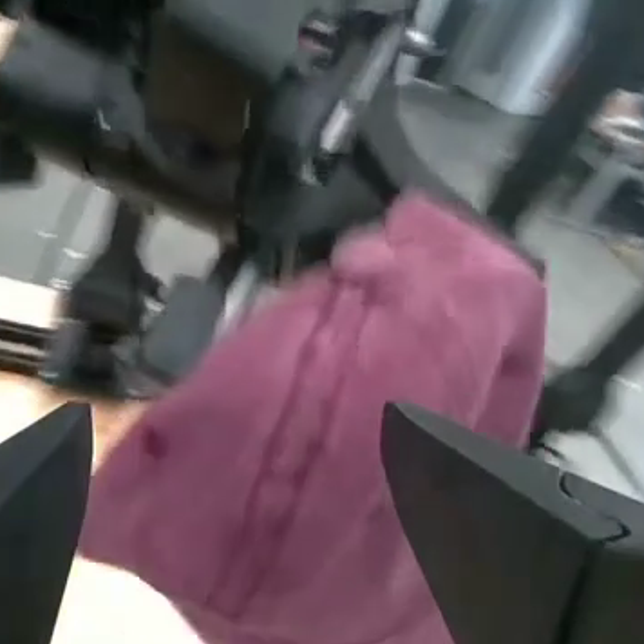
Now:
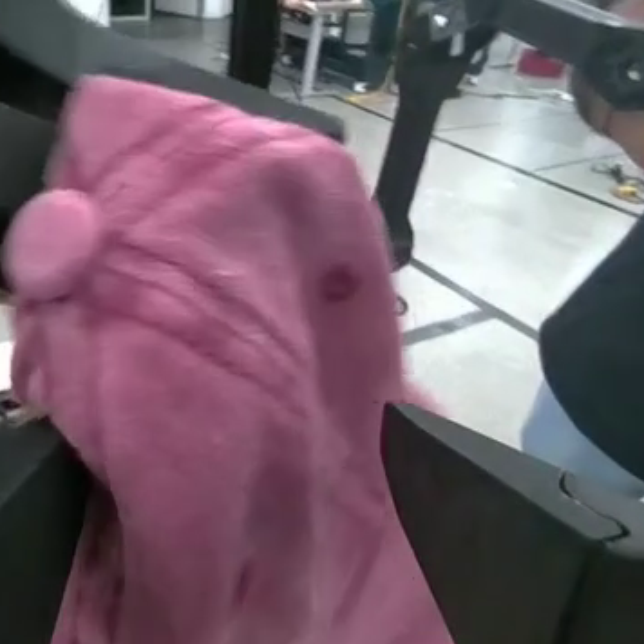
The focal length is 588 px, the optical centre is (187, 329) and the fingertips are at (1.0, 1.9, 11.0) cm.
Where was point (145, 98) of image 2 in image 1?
[434, 217]
